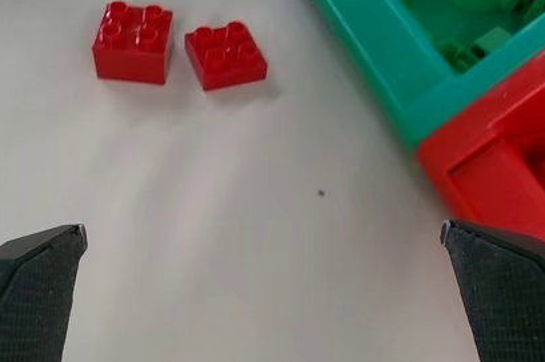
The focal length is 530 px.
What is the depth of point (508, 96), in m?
0.18
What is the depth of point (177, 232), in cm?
21.1
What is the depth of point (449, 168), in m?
0.19
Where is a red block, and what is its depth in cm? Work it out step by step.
Pixel: (132, 48)
Edge pixels: (96, 38), (171, 46)
Span in the image = sqrt((171 - 96)^2 + (46 - 38)^2) = 75 px
Physical span: about 3.3 cm
Distance from the camera = focal length * physical span / span in the image = 530 * 3.3 / 75 = 23.3 cm
